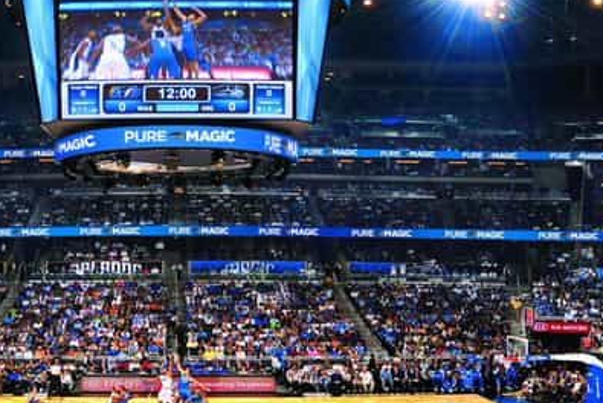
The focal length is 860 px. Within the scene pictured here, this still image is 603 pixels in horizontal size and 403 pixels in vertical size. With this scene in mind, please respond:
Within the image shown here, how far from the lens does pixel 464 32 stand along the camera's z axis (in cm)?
5562

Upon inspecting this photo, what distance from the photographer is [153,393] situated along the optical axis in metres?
34.2

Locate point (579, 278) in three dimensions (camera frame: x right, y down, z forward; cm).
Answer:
(1467, 405, 4862)

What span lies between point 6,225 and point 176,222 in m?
10.0

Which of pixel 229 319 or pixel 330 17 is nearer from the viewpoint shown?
pixel 330 17

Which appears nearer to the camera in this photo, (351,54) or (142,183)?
(142,183)

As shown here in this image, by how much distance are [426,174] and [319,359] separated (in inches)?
827

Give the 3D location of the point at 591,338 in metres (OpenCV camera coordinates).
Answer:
(12.47, 5.89, 39.82)

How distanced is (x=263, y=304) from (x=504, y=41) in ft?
81.3

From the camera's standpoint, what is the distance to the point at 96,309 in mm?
41102

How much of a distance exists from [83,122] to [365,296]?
106ft

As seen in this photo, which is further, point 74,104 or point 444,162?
point 444,162

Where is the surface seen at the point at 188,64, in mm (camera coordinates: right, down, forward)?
(-1952, -2369, 14653)

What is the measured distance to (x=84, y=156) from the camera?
15.2m

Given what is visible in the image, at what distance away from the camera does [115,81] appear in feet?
47.9

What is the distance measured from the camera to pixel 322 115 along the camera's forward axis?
5569cm

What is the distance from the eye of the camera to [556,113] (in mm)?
56395

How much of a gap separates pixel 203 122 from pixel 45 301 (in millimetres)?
30033

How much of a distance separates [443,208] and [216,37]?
40.3 m

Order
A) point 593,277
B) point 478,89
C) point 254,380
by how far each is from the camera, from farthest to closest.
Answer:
point 478,89, point 593,277, point 254,380

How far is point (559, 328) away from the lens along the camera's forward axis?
38.1m

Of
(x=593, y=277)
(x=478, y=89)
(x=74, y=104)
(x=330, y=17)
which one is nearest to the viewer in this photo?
(x=74, y=104)

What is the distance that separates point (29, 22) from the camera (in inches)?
610
